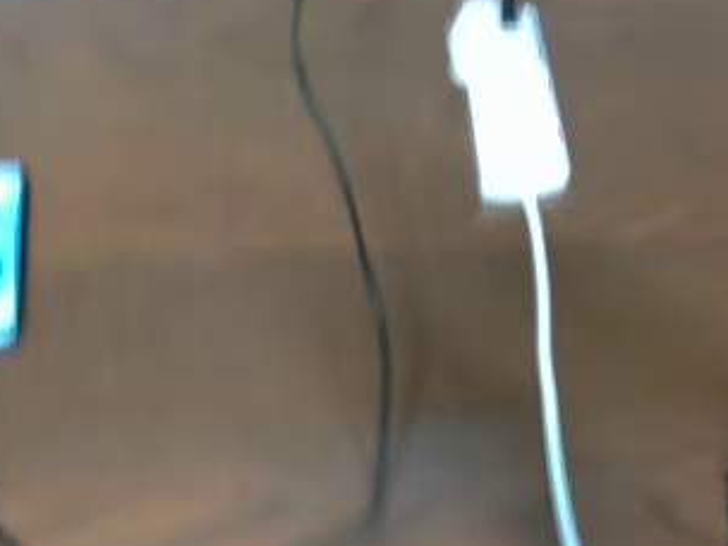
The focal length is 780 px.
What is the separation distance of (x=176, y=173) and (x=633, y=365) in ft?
1.182

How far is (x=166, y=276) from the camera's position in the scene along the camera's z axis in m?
0.549

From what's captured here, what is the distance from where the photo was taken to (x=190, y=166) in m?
0.607

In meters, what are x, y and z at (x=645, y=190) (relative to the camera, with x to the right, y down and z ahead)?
(0.207, -0.062, 0.582)

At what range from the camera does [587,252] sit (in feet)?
1.805

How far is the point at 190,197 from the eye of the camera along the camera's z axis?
589 millimetres

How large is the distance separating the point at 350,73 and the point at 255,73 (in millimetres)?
84

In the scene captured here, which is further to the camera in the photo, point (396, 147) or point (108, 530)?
point (396, 147)

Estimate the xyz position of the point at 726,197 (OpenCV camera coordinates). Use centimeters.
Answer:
(26.3, -5.5, 57.6)

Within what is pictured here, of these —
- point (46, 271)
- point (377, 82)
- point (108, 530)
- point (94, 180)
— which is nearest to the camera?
point (108, 530)

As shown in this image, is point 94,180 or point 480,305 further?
point 94,180

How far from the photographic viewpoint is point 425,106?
0.638 meters

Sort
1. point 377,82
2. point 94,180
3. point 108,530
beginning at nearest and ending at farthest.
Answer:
1. point 108,530
2. point 94,180
3. point 377,82

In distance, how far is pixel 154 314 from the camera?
0.531 meters

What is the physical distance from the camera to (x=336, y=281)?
1.783 ft

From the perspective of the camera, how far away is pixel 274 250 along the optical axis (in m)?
0.559

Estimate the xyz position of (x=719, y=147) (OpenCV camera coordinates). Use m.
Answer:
(0.271, -0.097, 0.604)

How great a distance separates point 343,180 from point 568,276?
180 mm

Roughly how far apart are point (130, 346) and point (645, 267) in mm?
354

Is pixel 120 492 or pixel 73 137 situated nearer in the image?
pixel 120 492

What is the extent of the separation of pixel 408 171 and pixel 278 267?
12.8 centimetres

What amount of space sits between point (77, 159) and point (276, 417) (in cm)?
28.5

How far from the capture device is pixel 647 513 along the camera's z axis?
450 millimetres
